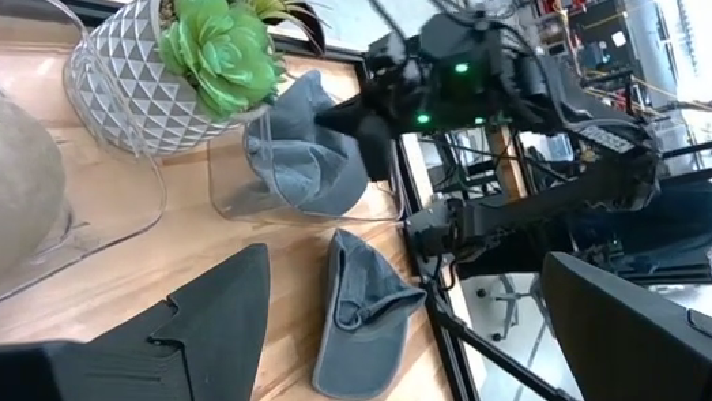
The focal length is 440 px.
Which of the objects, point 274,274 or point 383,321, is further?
point 383,321

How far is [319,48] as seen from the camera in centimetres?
70.5

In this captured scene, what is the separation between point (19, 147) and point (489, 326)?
10.841 feet

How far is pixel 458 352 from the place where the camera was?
0.90 metres

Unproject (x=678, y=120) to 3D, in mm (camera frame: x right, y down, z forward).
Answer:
(3397, -839, 4350)

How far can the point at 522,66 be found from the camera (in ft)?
1.48

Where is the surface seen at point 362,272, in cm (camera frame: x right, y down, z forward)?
(1.1, 10.9, 67.5)

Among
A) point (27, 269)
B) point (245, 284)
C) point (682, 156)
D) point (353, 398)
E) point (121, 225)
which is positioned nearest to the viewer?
point (245, 284)

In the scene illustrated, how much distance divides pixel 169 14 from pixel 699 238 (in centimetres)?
203.6

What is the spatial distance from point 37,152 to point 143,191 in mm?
126

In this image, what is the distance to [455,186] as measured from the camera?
2524 millimetres

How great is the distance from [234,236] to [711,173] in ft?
6.00

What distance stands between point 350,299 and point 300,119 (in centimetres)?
26.9

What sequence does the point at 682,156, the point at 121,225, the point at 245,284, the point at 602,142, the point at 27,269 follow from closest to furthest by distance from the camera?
the point at 245,284
the point at 27,269
the point at 121,225
the point at 602,142
the point at 682,156

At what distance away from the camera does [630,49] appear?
4.48 metres

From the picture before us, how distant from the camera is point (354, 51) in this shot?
2.821ft

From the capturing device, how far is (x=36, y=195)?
312mm

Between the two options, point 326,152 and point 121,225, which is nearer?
point 121,225

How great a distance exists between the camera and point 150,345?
0.06 metres

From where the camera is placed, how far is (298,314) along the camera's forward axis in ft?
1.90

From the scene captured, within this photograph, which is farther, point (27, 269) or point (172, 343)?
point (27, 269)

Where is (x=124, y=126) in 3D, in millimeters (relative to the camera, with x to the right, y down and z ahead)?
(-202, -65, 401)

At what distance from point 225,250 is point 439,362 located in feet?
1.77
